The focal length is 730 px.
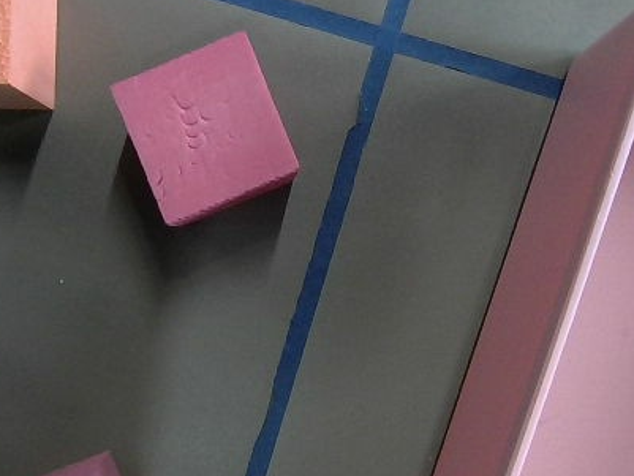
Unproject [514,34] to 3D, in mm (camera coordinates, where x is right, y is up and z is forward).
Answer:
(95, 98, 365)

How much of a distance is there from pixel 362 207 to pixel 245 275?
6.6 centimetres

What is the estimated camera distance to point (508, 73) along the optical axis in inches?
14.36

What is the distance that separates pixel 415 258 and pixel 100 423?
175mm

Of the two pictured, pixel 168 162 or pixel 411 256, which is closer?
pixel 168 162

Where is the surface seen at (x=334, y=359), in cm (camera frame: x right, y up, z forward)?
(0.8, -6.0, 36.1)

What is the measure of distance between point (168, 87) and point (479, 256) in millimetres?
172

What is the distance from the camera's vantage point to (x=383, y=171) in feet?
1.185

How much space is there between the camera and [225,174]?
298mm

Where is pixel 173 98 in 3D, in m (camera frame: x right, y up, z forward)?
(-0.059, 0.057, 0.296)

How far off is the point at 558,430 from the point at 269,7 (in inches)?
9.88

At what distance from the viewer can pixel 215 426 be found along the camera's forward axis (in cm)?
35.7

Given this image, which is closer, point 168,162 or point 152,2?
point 168,162

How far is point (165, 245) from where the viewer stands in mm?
353

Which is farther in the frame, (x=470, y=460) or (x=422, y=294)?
(x=422, y=294)

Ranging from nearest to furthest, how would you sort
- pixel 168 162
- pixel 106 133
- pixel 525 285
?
pixel 168 162
pixel 525 285
pixel 106 133

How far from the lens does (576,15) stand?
1.204 ft

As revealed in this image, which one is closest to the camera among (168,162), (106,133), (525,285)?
(168,162)

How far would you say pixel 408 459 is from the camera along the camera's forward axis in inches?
14.37

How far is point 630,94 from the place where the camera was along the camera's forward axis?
0.887ft

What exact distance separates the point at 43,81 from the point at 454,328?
229 millimetres

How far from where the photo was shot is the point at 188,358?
355 millimetres

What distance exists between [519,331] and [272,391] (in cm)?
12.3
